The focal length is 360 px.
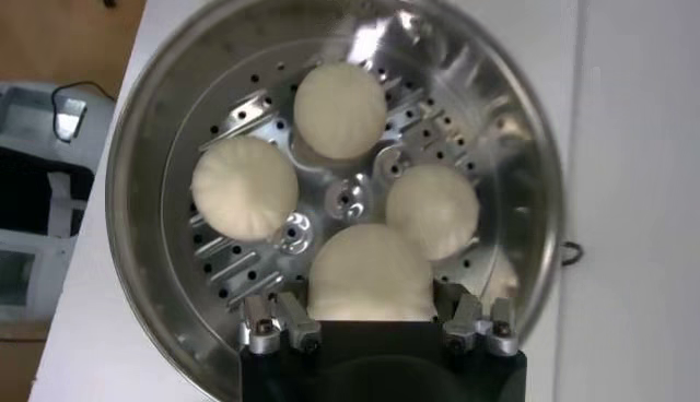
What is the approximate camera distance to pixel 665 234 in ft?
1.69

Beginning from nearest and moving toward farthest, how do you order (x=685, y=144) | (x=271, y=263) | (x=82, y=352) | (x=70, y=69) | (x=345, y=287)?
(x=345, y=287), (x=271, y=263), (x=82, y=352), (x=685, y=144), (x=70, y=69)

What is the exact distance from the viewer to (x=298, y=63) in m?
0.31

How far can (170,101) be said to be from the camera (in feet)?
0.81

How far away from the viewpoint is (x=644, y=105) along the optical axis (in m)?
0.53

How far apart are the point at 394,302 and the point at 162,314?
0.14 metres

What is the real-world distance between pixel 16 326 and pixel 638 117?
1.33 meters

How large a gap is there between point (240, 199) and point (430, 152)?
0.548 feet

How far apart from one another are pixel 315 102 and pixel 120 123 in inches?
5.02

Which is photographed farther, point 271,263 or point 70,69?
point 70,69

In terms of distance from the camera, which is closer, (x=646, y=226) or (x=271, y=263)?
(x=271, y=263)

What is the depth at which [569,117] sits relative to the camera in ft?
1.72

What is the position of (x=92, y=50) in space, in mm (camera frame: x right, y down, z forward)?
(-839, -496, 1152)

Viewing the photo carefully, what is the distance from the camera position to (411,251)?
236mm

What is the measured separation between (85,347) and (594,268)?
625 millimetres

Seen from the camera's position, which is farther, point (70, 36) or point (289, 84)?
point (70, 36)

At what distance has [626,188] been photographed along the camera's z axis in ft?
1.68

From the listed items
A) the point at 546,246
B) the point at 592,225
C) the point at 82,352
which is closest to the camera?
the point at 546,246

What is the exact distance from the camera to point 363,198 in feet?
1.00

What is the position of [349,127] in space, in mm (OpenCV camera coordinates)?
(-3, -59, 274)

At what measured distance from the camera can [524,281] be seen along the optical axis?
0.811 feet

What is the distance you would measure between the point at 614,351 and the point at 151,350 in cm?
57.2

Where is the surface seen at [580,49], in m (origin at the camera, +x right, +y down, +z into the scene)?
(0.342, -0.236, 0.544)
